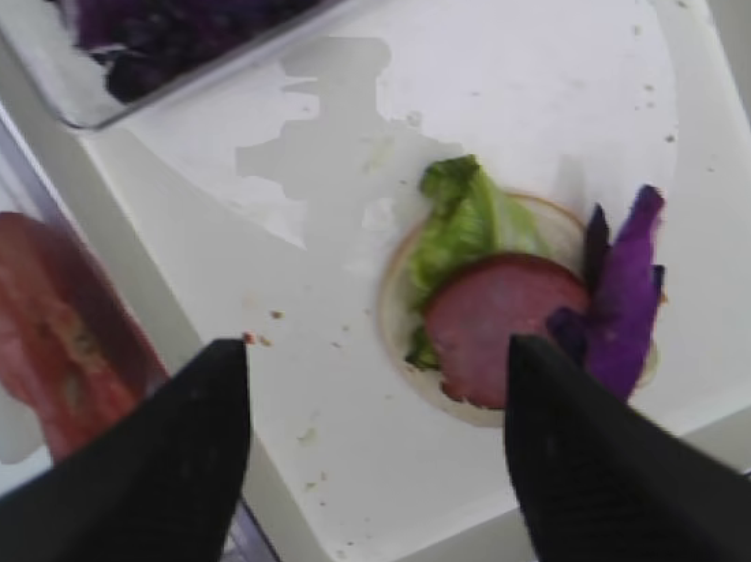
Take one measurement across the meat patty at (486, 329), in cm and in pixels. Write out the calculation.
Physical size ≈ 6.0 cm
Edge pixels: (443, 382), (547, 259)
Size in pixels = √((547 − 443)² + (382 − 259)²) = 161 px
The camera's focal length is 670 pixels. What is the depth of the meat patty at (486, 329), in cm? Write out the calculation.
Distance = focal length × physical size / size in pixels = 670 × 6.0 / 161 = 25.0 cm
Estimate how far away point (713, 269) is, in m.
0.272
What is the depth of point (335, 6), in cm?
22.4
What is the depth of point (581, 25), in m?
0.246
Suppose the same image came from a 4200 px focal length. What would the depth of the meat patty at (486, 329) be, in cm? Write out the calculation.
Distance = focal length × physical size / size in pixels = 4200 × 6.0 / 161 = 156.5 cm
